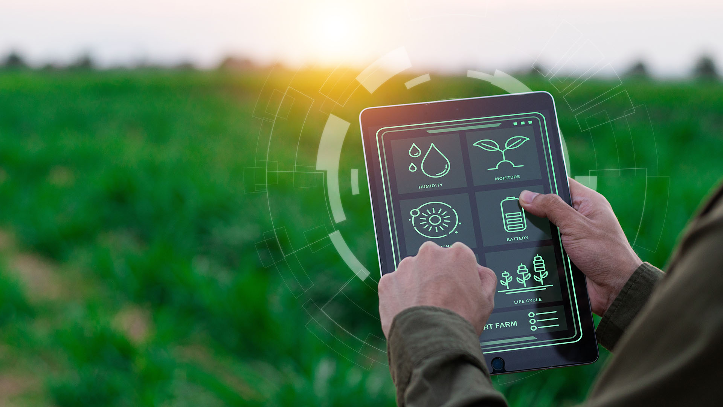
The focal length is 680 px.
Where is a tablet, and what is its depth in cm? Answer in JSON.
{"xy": [485, 213], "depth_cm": 58.9}
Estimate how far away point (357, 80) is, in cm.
64.9
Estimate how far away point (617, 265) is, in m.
0.612
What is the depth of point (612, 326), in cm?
59.6
